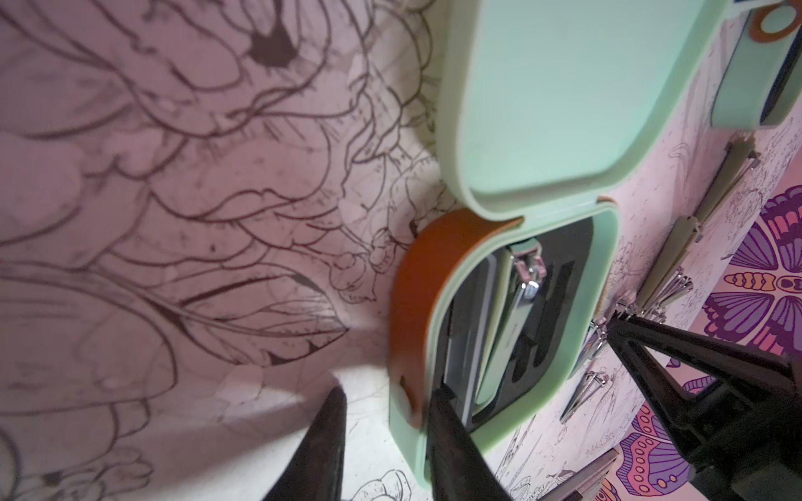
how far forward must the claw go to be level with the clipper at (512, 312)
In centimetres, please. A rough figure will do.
2 centimetres or so.
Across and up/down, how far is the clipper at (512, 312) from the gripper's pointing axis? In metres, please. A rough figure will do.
Move 0.05 metres to the right and 0.02 metres up.
